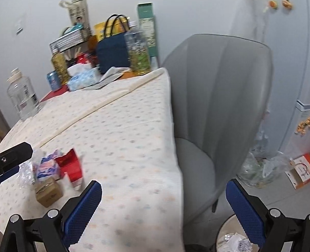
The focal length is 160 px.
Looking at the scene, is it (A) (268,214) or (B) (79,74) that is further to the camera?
(B) (79,74)

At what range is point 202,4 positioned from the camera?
76.7 centimetres

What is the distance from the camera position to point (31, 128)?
424mm

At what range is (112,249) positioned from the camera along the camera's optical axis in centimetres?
14.6

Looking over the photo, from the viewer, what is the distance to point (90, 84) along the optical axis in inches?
24.80

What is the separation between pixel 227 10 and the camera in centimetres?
76.4

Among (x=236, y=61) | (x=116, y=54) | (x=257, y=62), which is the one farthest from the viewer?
(x=116, y=54)

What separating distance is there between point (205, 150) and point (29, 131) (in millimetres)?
695

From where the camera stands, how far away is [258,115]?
1.045 feet

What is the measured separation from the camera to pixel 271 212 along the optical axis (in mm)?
56

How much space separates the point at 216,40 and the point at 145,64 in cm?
30.2

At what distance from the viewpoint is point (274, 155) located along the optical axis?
2.556 feet

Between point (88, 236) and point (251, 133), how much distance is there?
0.403 m

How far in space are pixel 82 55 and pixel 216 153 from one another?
0.771m

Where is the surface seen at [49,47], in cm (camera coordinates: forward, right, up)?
(87.9, -79.8, 59.9)

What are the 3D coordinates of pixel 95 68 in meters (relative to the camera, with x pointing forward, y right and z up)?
(0.643, -0.268, 0.260)

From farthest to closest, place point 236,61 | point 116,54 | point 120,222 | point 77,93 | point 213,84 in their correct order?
point 116,54, point 77,93, point 213,84, point 236,61, point 120,222

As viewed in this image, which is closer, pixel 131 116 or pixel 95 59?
pixel 131 116

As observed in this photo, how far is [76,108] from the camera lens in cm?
47.0

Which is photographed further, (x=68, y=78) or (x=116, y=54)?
(x=68, y=78)

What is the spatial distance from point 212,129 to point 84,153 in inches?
17.82

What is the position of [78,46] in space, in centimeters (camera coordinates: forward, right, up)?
(81.8, -48.8, 50.7)

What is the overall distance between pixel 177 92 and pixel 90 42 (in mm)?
690
